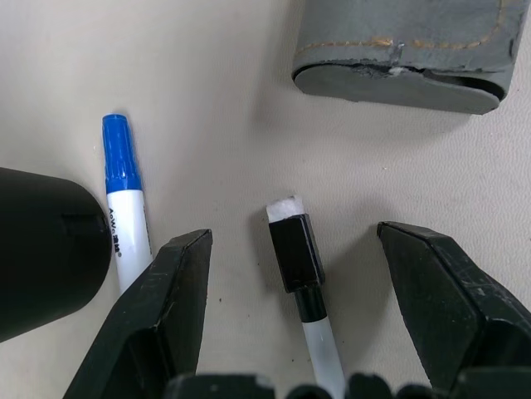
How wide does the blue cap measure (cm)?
1.1 cm
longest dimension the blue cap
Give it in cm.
2.9 cm
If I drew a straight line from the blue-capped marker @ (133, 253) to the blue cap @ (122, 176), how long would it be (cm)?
2.9 cm
